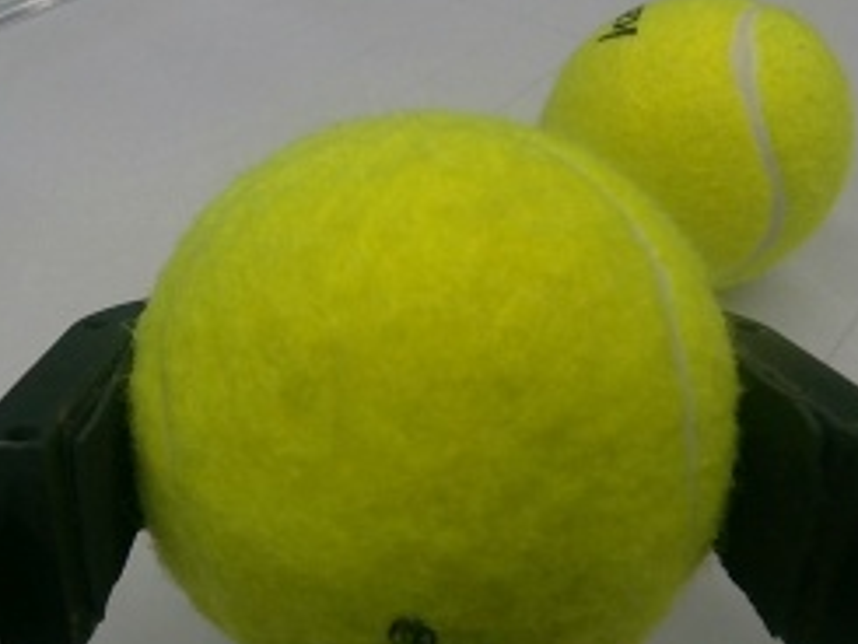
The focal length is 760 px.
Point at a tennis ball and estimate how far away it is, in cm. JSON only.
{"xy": [436, 379], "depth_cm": 6.6}
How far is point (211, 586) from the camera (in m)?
0.076
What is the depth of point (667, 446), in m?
0.070
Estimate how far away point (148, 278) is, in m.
0.200
